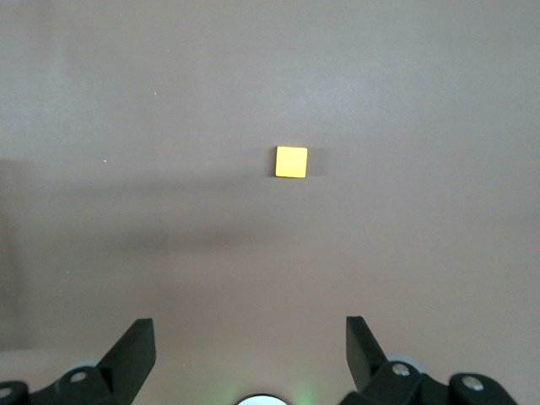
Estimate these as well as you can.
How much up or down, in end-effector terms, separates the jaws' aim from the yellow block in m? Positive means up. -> 0.091
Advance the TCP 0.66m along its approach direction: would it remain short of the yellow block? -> no
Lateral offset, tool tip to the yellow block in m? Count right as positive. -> 0.047
